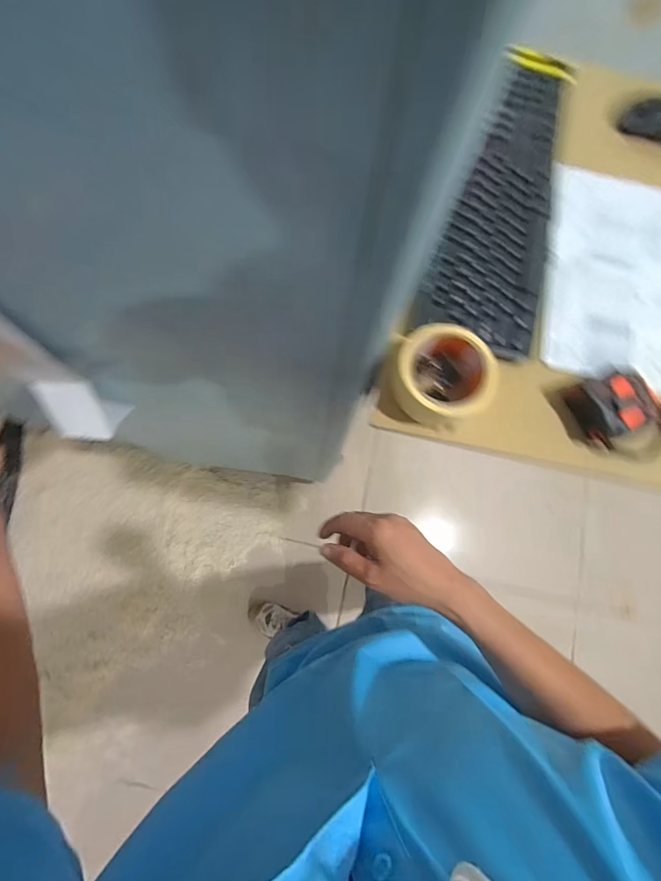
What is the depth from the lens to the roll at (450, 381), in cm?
43.9
